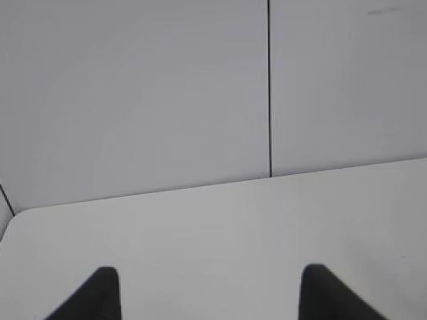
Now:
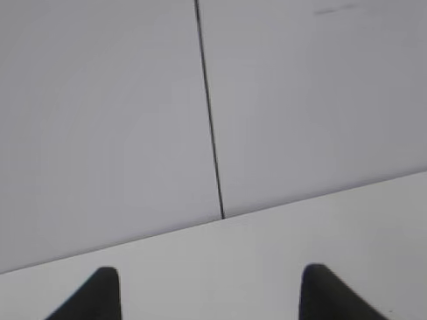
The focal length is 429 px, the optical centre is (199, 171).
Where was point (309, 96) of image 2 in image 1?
[354, 79]
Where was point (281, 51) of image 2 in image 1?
[334, 40]
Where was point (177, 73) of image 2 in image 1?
[247, 52]
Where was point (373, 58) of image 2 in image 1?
[412, 51]
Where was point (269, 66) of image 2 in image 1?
[323, 51]
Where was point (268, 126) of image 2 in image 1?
[316, 102]
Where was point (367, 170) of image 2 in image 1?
[397, 147]
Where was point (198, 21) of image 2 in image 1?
[269, 12]
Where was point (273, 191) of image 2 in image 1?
[314, 158]
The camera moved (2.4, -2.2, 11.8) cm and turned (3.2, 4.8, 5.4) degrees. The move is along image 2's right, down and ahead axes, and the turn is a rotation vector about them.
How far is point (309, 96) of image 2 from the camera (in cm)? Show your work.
Same point in image 1: (354, 79)
Lens distortion: small
Corrected for the turn = (354, 79) rotated by (-3.2, -4.8, -5.4) degrees = (305, 94)
Shift in x = 305 − 309 = -4 px, too small to triangulate
Depth by eye ≈ 47.5 cm
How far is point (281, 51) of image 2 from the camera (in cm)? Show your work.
Same point in image 1: (334, 40)
Lens distortion: small
Corrected for the turn = (334, 40) rotated by (-3.2, -4.8, -5.4) degrees = (282, 58)
Shift in y = 58 − 51 = 7 px, too small to triangulate
Depth by eye ≈ 44.2 cm
